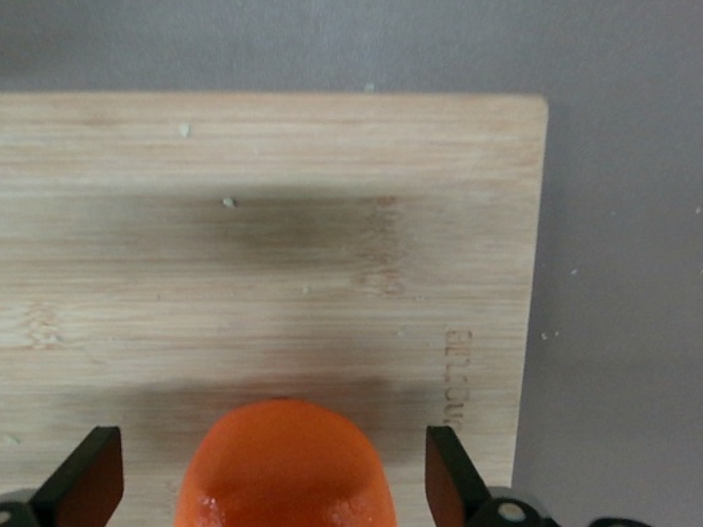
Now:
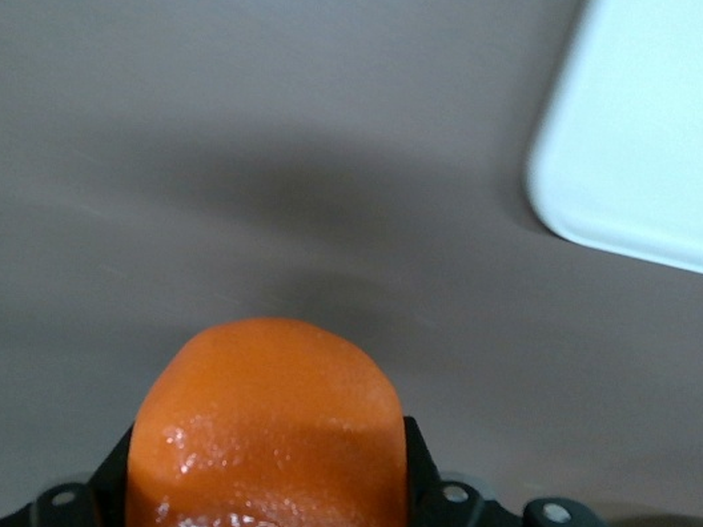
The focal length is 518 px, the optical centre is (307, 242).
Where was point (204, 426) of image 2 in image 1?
moved
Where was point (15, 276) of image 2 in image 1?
[630, 373]
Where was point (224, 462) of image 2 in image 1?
moved
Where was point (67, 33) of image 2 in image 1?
[698, 81]
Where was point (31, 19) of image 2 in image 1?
[658, 77]
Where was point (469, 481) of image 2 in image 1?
on the gripper
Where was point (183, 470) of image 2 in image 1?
moved
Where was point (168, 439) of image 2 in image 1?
moved
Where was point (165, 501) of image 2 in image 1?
moved
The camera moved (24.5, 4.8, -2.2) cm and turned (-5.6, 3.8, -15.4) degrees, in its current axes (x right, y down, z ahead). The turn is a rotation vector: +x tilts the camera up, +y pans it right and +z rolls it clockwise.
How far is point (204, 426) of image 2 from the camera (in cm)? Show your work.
In image 1: it moved, so can't triangulate
Estimated depth: about 10.6 cm
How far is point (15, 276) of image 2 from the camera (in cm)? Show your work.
In image 1: (630, 373)
Lens distortion: small
Without the rotation = (630, 373) rotated by (5.6, -3.8, 15.4) degrees = (541, 388)
Parallax in x = 541 - 15 = 526 px
Pixels from centre = 541 - 307 = 234 px
Depth = (focal length * move right - pixels from centre * move ahead) / parallax = (518 * 24.5 - 234 * (-2.2)) / 526 = (12691 - (-514.8)) / 526 = 13205.8 / 526 = 25.1 cm
